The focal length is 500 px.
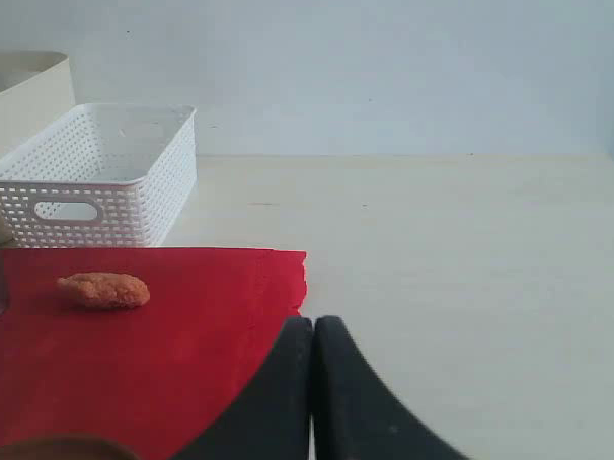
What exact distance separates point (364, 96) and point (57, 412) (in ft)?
1.620

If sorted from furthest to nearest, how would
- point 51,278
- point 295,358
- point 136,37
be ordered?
point 136,37 → point 51,278 → point 295,358

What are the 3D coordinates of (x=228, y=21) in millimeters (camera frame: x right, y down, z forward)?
(-95, -252, 601)

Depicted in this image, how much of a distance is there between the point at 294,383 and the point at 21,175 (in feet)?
1.611

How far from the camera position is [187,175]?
0.580 meters

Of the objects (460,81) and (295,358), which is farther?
(460,81)

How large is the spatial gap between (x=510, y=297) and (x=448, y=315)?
0.064 meters

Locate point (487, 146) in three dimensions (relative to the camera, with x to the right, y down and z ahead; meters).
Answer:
(0.250, -0.116, 0.688)

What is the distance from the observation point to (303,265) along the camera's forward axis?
0.454m

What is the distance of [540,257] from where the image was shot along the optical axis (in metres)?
0.488

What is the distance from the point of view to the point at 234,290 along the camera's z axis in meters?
0.427

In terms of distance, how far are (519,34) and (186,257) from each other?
0.475 metres

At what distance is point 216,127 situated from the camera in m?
0.676

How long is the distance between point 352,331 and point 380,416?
12.92 inches

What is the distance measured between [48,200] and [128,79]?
26.7 centimetres

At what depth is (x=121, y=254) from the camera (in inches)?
18.11

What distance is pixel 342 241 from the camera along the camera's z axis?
510 mm

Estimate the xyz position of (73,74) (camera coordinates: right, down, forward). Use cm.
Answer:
(-29.8, -19.9, 64.0)

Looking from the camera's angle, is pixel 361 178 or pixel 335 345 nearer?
pixel 335 345

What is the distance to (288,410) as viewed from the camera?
0.255ft

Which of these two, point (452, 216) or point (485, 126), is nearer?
point (452, 216)

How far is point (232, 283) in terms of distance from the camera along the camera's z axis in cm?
43.5

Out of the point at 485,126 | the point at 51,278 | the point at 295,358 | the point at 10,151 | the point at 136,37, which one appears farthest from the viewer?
the point at 485,126
